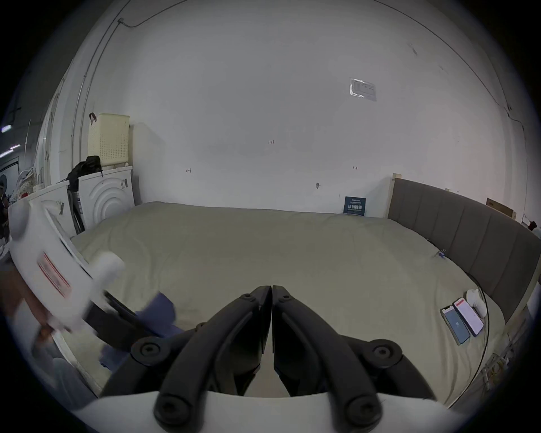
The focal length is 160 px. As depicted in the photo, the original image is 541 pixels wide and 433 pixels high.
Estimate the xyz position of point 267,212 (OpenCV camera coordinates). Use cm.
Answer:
(-1.9, -2.5, 100.8)

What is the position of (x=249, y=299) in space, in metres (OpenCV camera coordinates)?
(-0.012, 0.048, 0.084)

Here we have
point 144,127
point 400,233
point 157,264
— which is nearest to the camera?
point 157,264

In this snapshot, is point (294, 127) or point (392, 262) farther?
point (294, 127)

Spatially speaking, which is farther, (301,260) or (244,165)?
(244,165)

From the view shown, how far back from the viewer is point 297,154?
1.019 meters

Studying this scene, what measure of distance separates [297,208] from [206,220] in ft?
2.067

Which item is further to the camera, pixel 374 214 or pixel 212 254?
pixel 374 214

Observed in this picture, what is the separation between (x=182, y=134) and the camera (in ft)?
3.330

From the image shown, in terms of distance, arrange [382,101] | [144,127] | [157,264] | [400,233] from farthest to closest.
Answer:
[144,127]
[382,101]
[400,233]
[157,264]

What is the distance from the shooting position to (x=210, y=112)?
3.124ft

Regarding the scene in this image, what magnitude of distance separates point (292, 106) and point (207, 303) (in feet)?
3.792

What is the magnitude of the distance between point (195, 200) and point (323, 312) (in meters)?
1.174

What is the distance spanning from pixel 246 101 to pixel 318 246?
3.388 feet

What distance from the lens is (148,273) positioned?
1.231 feet

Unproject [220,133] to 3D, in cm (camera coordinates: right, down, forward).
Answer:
(-35.7, -59.3, 100.2)

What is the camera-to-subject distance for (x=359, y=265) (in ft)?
1.558

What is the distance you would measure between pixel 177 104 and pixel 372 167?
1.587 metres

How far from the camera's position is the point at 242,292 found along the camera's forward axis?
0.369 metres

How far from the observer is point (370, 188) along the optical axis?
3.417 ft

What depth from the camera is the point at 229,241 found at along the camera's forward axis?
616 mm

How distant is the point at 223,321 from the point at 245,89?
1262 millimetres

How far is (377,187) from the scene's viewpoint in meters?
1.032
